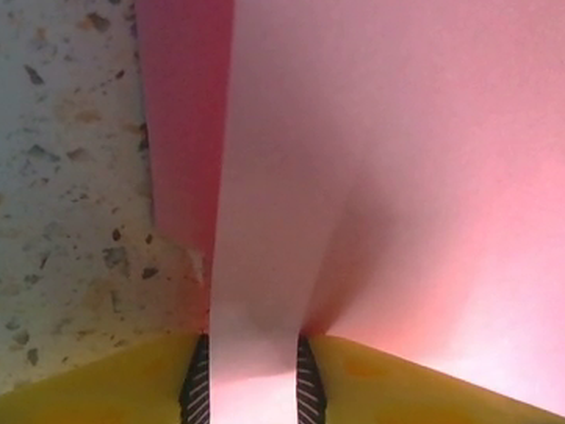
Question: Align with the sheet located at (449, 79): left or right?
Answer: right

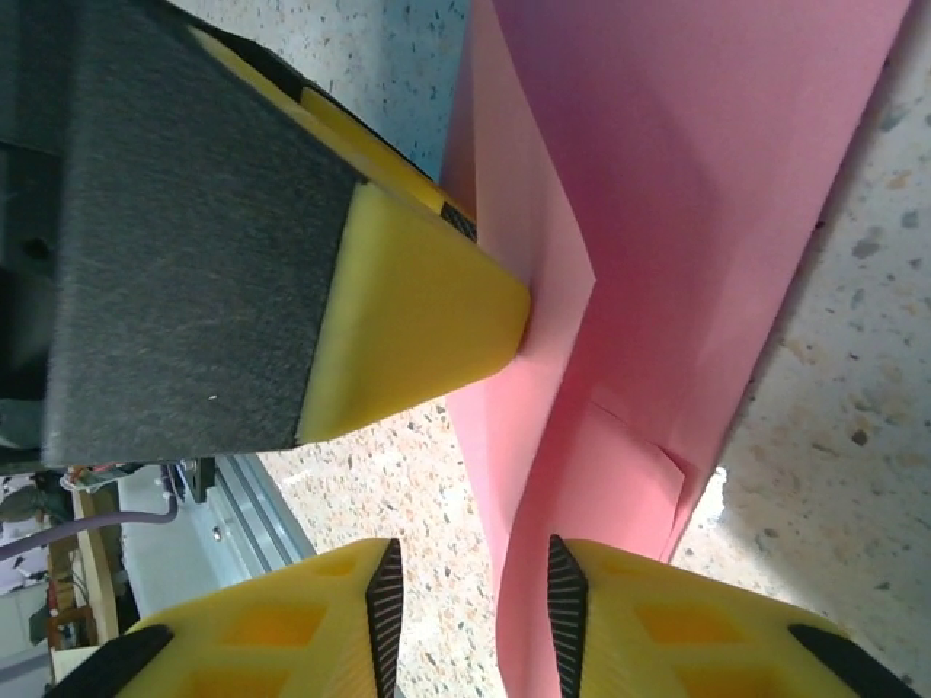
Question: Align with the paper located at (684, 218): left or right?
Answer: right

